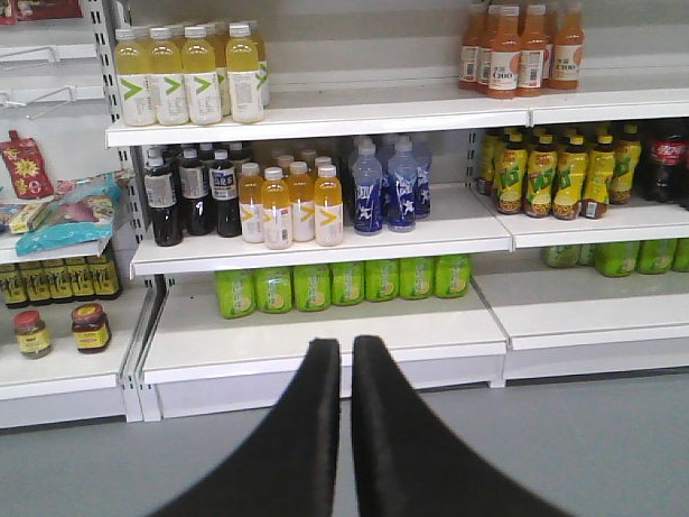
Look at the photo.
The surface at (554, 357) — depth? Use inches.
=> 56.5 in
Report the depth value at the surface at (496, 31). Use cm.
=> 125.4 cm
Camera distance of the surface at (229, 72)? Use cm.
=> 109.1 cm
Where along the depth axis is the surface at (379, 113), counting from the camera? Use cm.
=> 120.8 cm
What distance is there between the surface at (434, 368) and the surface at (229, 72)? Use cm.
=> 85.4 cm
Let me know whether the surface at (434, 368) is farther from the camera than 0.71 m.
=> yes
